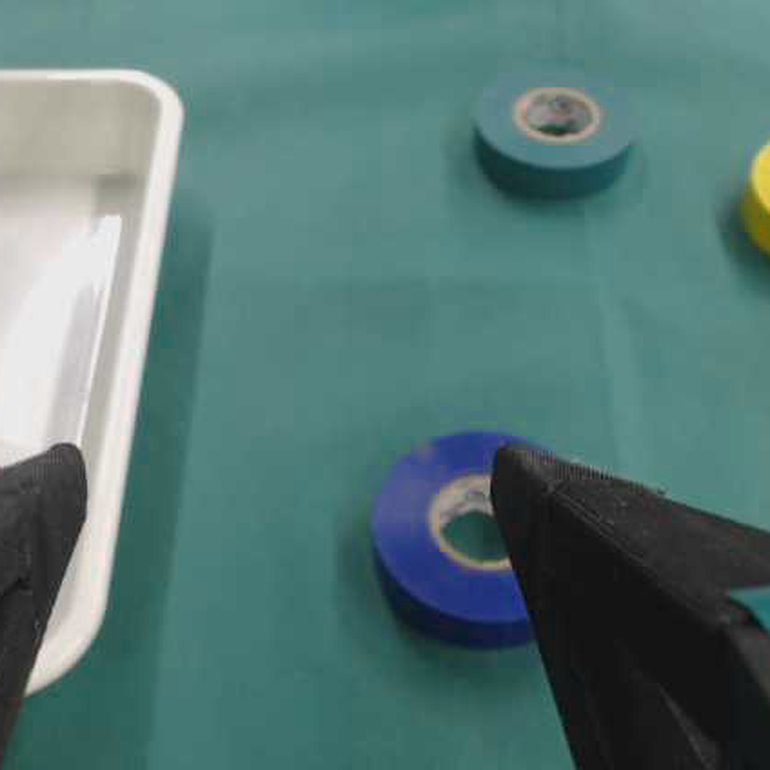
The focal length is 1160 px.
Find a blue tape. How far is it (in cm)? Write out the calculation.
Pixel: (551, 167)
Endpoints: (478, 132), (632, 132)
Size in the image = 632 - 478 = 154 px
Physical size ≈ 6.7 cm
Depth = focal length * physical size / size in the image = 1160 * 6.7 / 154 = 50.5 cm
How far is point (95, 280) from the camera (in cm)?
48.7
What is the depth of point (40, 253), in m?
0.497
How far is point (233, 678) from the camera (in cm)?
37.6
